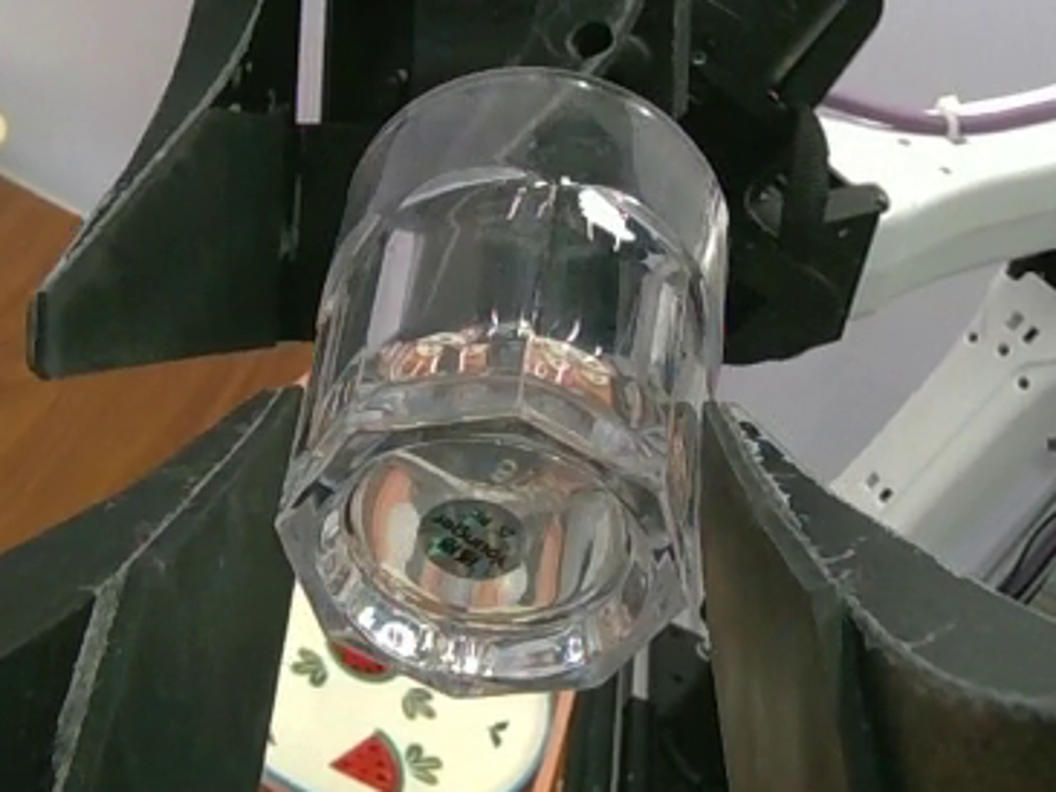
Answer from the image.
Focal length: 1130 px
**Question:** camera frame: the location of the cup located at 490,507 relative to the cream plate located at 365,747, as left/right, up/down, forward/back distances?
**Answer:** 0.082 m right, 0.205 m up, 0.387 m back.

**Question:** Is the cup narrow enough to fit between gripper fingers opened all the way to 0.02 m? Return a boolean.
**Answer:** False

